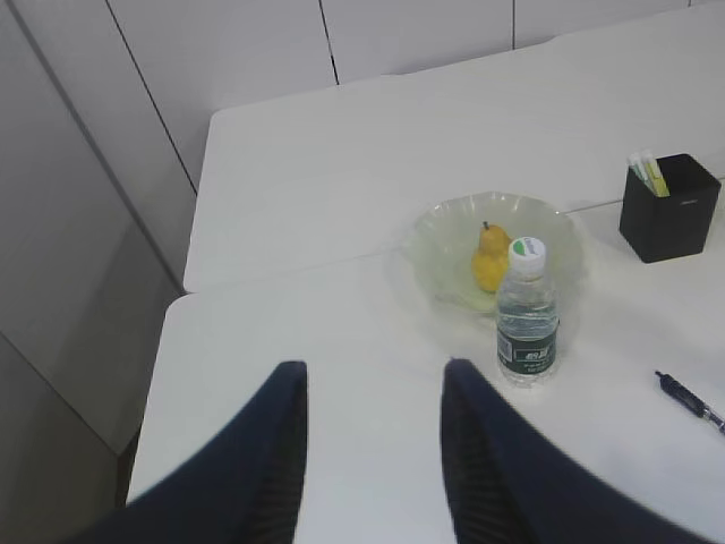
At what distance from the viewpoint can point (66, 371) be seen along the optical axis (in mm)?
1201

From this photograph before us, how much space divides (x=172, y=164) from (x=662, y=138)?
1.03 metres

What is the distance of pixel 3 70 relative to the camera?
1042 mm

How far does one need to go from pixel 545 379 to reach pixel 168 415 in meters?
0.43

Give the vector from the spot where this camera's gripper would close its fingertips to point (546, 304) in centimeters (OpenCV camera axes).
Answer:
(16.8, 1.5, 39.9)

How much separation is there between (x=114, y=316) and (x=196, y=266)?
60.5cm

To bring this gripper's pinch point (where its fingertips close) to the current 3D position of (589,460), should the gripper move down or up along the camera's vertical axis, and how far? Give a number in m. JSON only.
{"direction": "down", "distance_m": 0.161}

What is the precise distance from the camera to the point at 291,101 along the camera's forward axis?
1.24m

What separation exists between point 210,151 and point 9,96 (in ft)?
1.22

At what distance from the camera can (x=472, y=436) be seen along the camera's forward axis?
3.63 inches

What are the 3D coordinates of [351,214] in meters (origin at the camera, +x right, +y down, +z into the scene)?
(-0.018, -0.062, 0.885)

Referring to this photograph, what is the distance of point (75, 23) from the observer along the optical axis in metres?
1.11

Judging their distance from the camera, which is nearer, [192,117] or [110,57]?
[110,57]

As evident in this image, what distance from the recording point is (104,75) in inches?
46.72

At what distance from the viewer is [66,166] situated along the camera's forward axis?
1.19 m

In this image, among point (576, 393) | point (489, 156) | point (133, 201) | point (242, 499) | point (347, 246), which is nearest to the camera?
point (242, 499)

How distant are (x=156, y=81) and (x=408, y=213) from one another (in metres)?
0.69

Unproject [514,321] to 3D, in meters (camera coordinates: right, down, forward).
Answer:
(0.145, 0.064, 0.532)

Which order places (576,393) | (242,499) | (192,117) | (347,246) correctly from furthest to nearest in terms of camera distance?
(192,117) → (347,246) → (576,393) → (242,499)

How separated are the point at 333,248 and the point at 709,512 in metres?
0.54

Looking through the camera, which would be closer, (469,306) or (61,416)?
(469,306)

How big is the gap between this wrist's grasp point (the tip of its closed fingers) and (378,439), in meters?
0.49

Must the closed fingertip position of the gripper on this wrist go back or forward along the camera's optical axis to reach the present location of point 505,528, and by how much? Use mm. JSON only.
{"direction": "back", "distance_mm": 46}

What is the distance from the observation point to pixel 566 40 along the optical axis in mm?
1216

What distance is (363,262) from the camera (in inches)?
31.27

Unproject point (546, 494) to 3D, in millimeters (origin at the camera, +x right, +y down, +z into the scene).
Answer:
(23, 31, 72)

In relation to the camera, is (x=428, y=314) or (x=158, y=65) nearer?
(x=428, y=314)
